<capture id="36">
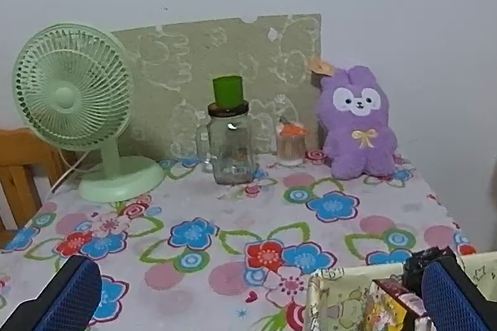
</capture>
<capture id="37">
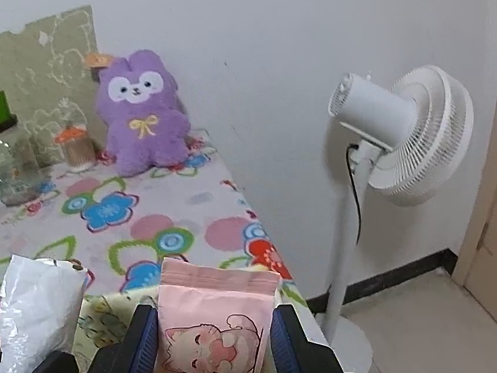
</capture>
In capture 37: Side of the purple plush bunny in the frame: left.
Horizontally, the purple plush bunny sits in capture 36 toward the right.
